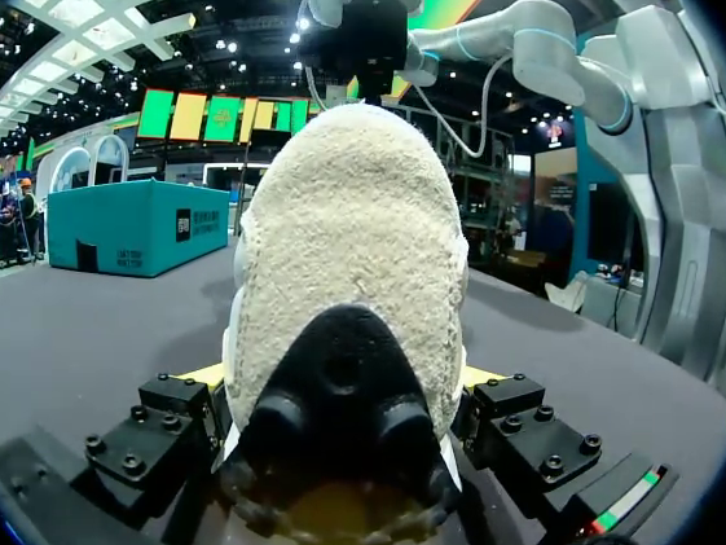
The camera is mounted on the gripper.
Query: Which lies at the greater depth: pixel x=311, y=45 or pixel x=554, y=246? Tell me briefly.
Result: pixel x=554, y=246
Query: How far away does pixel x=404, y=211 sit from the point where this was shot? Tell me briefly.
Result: Estimated at 7.9 cm.
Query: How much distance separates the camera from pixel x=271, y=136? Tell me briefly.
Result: Depth: 214.8 cm.
